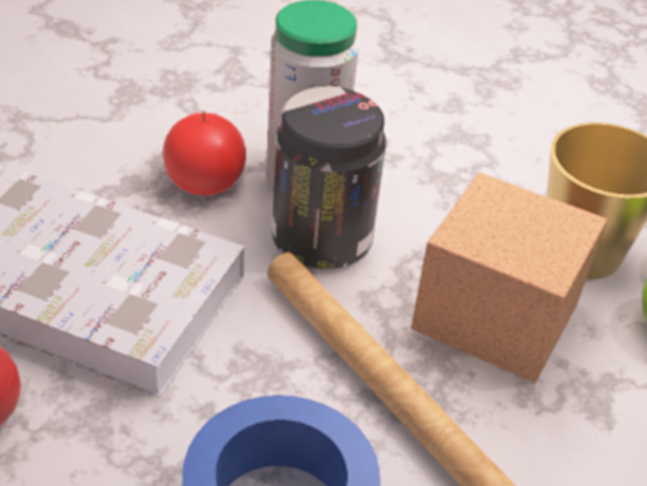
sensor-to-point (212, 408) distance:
65.9 centimeters.
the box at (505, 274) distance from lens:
65.0 centimeters.
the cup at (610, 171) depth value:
78.8 centimeters.
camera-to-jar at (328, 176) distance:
69.7 centimeters.
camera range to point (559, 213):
69.8 centimeters.
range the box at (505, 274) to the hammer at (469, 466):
12.5 centimeters.
